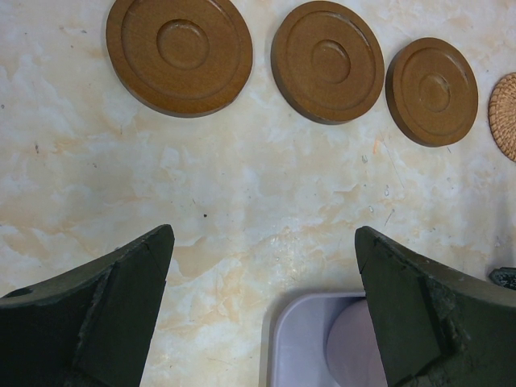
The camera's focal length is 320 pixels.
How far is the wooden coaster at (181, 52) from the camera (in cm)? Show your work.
Physical span ≈ 10.6 cm
Edge pixels: (110, 58), (251, 58)
Span in pixels = 251 - 110 = 141 px
Depth = focal length · physical span / span in pixels = 320 · 10.6 / 141 = 24.1 cm
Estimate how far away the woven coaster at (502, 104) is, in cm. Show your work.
Physical span ≈ 8.1 cm
Edge pixels: (502, 79), (502, 151)
Span in pixels = 151 - 79 = 72 px
Depth = focal length · physical span / span in pixels = 320 · 8.1 / 72 = 36.0 cm
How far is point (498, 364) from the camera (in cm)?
6.1
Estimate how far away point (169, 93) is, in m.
0.236
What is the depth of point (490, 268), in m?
0.335
